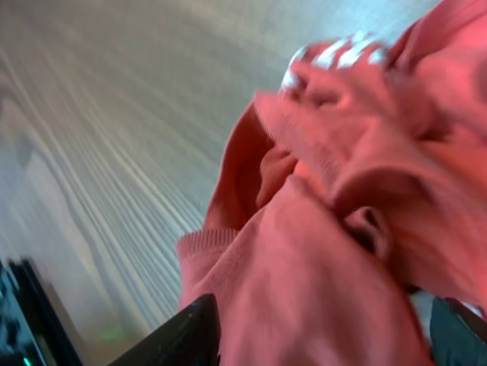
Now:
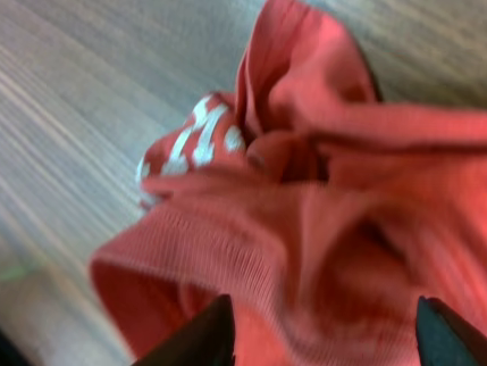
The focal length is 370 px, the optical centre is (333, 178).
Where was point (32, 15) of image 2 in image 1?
[173, 132]
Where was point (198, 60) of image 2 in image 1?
hidden
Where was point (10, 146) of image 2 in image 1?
[136, 228]
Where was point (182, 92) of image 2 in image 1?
hidden
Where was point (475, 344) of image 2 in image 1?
on the gripper
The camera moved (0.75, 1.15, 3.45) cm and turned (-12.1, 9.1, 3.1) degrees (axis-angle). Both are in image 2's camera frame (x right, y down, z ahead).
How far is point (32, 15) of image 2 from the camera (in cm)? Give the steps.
Match in image 1: (173, 132)
Lens distortion: small
With the camera's turn undone = (173, 132) rotated by (12.1, -9.1, -3.1) degrees = (82, 53)
Shift in x = 82 - 32 = 50 px
Pixels from centre = 82 - 333 = -251 px
Depth = (focal length · move right - pixels from centre · move ahead) / shift = (370 · 0.75 - (-251) · 3.45) / 50 = (277.5 - (-865.95)) / 50 = 1143.45 / 50 = 22.9 cm
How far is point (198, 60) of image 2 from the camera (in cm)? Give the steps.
Match in image 1: hidden, so can't triangulate
Depth ≈ 18.0 cm
